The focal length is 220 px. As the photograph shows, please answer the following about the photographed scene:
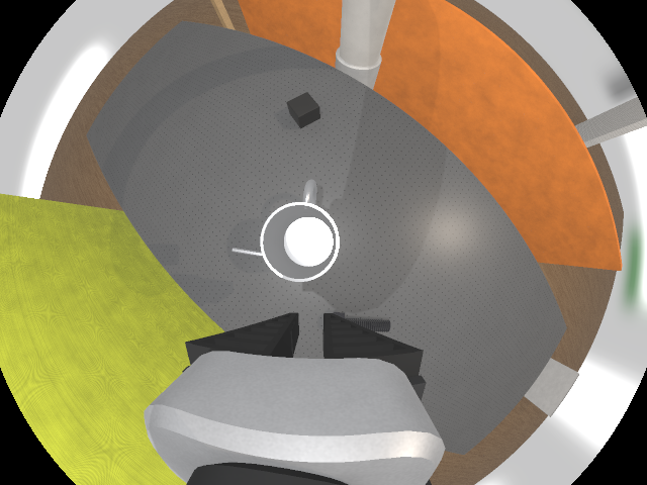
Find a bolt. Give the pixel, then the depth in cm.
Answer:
[369,323], 30.0 cm

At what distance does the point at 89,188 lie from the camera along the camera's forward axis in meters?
1.243

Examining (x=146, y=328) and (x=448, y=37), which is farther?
(x=146, y=328)

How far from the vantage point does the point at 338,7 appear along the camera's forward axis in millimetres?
329

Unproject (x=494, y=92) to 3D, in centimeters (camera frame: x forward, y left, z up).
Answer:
(29.4, -39.0, 34.2)

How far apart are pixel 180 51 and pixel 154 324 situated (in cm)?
78.6

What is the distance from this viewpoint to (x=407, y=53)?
0.371 meters

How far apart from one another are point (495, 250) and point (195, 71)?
2.446 ft

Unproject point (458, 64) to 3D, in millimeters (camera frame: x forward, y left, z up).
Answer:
(303, -309, 409)

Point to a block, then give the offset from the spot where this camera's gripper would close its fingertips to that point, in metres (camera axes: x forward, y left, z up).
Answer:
[303,109], offset (0.146, 0.022, 0.256)

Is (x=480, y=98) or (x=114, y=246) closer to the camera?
(x=480, y=98)

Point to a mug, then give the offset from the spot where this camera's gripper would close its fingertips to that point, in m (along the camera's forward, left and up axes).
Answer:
(300, 238), offset (0.181, 0.026, 0.060)

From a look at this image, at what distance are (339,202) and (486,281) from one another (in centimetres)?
31.1

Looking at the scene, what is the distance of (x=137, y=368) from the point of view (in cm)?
31.2

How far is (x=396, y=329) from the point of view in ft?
1.054

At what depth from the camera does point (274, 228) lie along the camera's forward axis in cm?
24.6

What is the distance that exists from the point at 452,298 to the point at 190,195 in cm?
49.2

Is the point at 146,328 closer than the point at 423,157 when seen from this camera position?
No

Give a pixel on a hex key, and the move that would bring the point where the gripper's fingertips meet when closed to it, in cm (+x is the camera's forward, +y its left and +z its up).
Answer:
[247, 252], offset (18.0, 10.9, 4.0)

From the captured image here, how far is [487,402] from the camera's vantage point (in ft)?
1.044

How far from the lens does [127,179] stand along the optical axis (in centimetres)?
32.8
